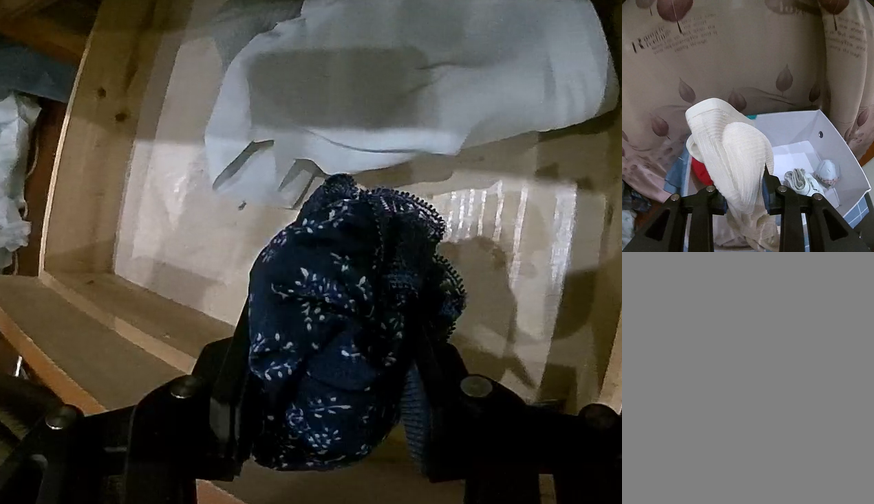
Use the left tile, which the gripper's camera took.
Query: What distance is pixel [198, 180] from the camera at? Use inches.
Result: 11.2 inches.
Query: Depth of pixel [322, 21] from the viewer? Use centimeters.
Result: 19.2 centimeters.
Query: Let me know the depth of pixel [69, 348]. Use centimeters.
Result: 17.9 centimeters.
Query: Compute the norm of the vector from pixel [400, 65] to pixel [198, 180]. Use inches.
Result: 6.7 inches.
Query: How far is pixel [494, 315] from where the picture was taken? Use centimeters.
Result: 19.1 centimeters.
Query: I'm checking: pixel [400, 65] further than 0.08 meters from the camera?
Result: Yes.
